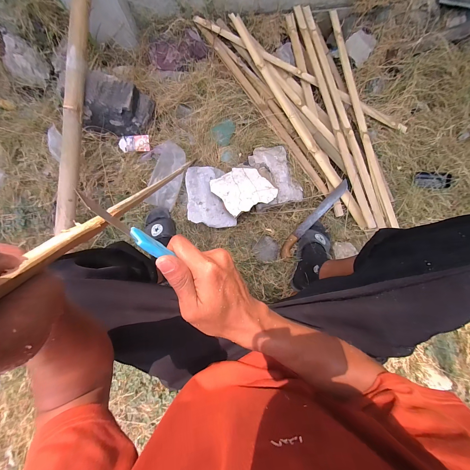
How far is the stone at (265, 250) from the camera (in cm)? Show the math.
Opposite edges: (252, 250), (279, 250)
Real span ~ 8.9 cm
Span in pixels = 279 - 252 = 27 px
Focal length ~ 220 px
Distance from the camera = focal length * real span / span in pixels = 220 * 8.9 / 27 = 72.5 cm
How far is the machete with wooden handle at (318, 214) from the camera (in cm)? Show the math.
Opposite edges: (346, 180), (280, 256)
Real span ~ 34.1 cm
Span in pixels = sqrt((346 - 280)**2 + (256 - 180)**2) = 101 px
Distance from the camera = focal length * real span / span in pixels = 220 * 34.1 / 101 = 74.3 cm
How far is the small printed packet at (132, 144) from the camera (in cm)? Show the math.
Opposite edges: (118, 145), (149, 143)
Real span ~ 10.6 cm
Span in pixels = sqrt((149 - 118)**2 + (145 - 143)**2) = 31 px
Distance from the camera = focal length * real span / span in pixels = 220 * 10.6 / 31 = 75.2 cm
